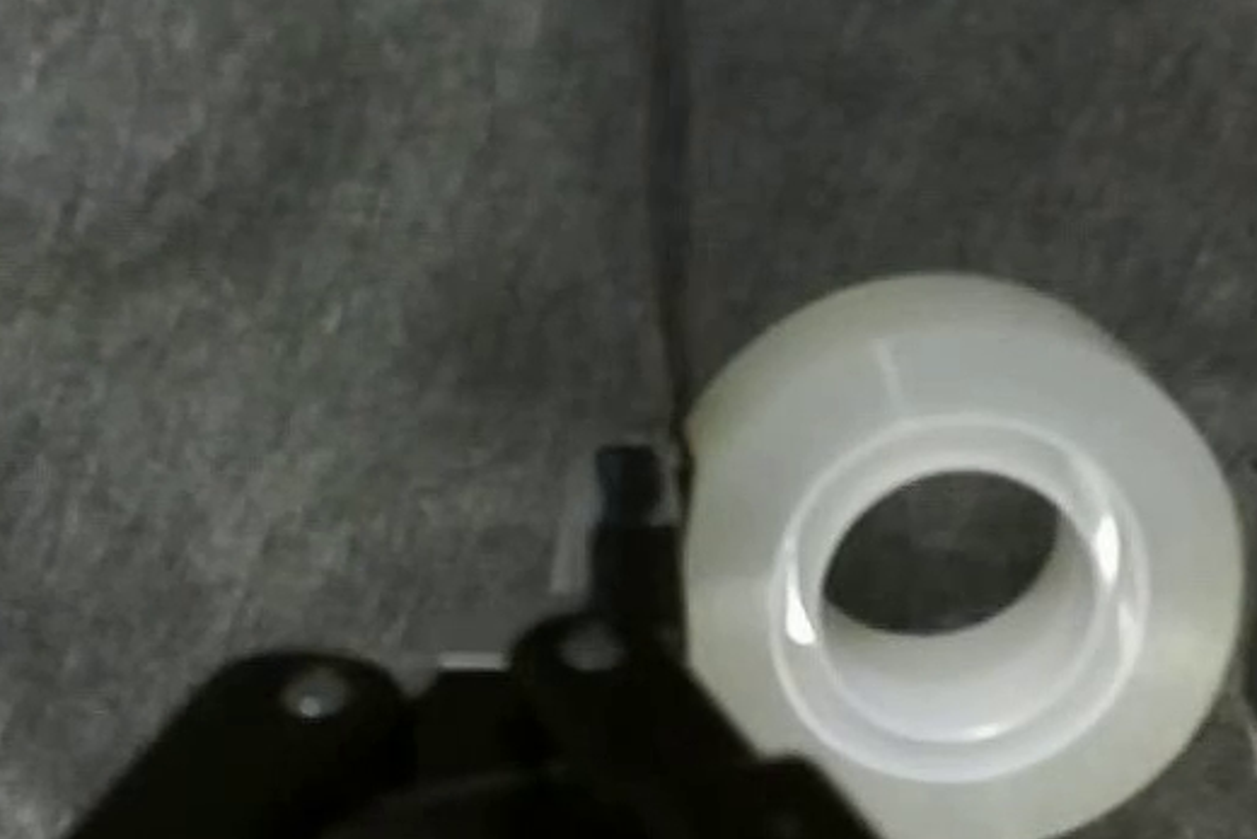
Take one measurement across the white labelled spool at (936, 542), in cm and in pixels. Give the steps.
True size ≈ 6.2 cm
Opposite edges: (744, 350), (1161, 767)
Size in pixels = √((1161 - 744)² + (767 - 350)²) = 590 px
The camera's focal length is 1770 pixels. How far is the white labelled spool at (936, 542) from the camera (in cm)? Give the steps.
Depth = focal length × true size / size in pixels = 1770 × 6.2 / 590 = 18.6 cm
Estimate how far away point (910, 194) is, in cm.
17.3
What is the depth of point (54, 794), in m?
0.198
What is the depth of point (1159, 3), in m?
0.167
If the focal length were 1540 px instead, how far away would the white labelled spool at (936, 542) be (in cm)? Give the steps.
Depth = focal length × true size / size in pixels = 1540 × 6.2 / 590 = 16.2 cm
